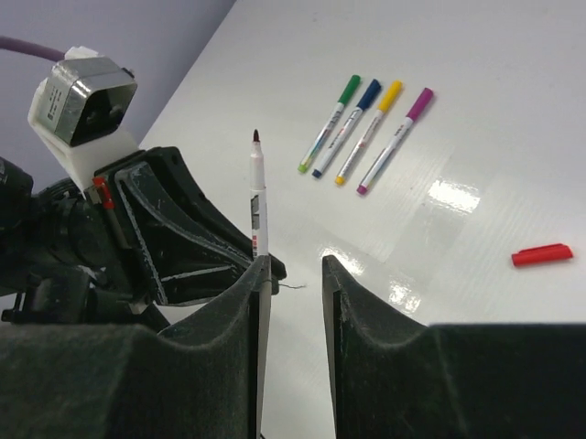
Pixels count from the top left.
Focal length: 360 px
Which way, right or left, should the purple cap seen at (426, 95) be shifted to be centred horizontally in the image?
Left.
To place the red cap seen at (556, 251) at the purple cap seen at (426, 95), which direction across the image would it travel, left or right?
Left.
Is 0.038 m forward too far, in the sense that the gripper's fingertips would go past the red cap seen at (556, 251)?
No.
